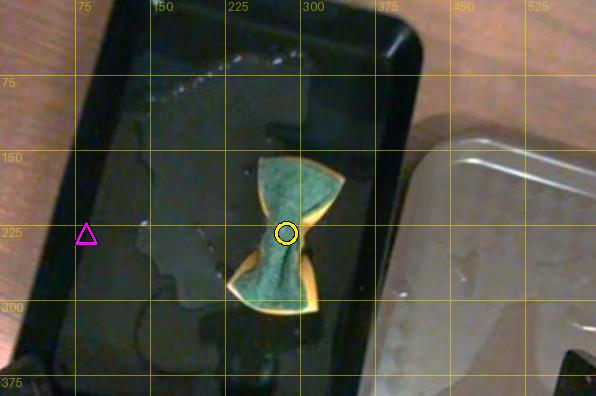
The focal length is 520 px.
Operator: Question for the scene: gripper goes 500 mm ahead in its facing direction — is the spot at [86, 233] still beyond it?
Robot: No.
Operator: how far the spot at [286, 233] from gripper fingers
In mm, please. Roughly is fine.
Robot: 209 mm.
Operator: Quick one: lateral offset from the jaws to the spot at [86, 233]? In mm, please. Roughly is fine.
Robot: 139 mm left.
